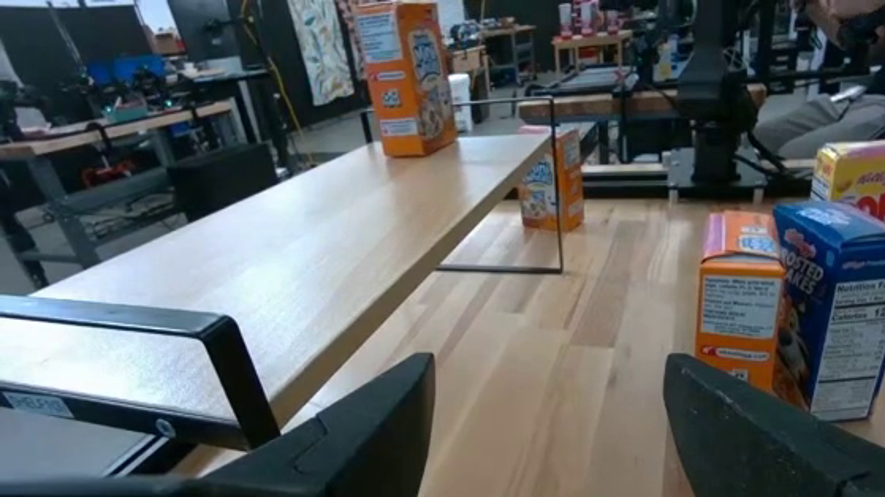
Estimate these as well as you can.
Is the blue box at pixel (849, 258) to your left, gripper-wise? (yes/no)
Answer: No.
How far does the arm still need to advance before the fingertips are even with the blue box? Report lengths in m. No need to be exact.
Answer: Approx. 0.16 meters.
